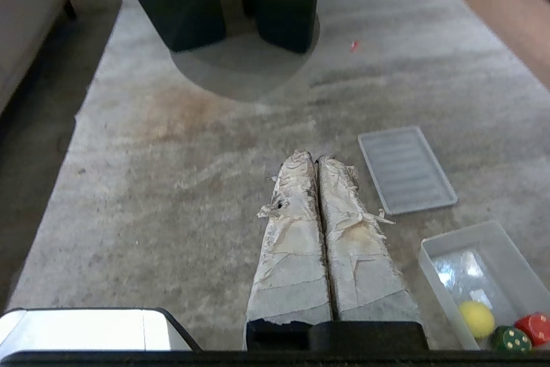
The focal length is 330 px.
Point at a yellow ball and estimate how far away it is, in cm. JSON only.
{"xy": [475, 318], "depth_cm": 60.4}
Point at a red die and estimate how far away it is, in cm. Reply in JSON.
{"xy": [535, 329], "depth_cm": 59.0}
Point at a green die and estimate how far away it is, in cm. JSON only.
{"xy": [512, 340], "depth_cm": 58.3}
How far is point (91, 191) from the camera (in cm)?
93.1
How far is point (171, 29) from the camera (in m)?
1.219
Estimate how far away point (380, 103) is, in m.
1.043
